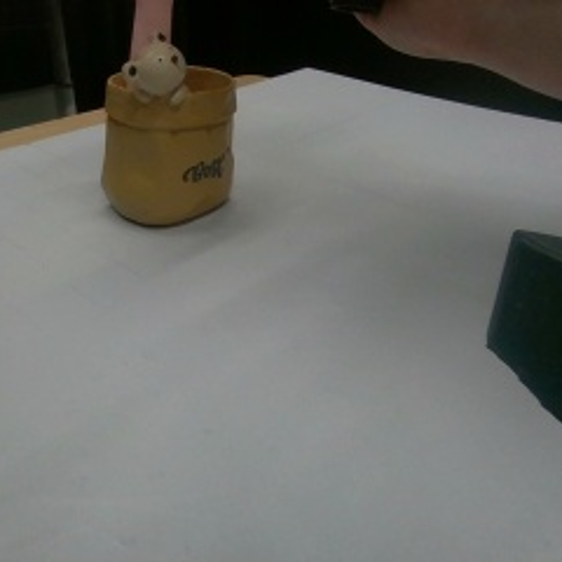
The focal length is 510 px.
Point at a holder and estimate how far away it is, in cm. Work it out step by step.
Pixel: (169, 165)
Edges: (165, 226), (172, 46)
Apparent span = sqrt((172 - 165)**2 + (226 - 46)**2) = 180 px
Real span ~ 9.9 cm
Depth = focal length * real span / apparent span = 510 * 9.9 / 180 = 28.1 cm
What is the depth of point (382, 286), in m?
0.265
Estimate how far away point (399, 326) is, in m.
0.238
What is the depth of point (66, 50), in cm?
171.3
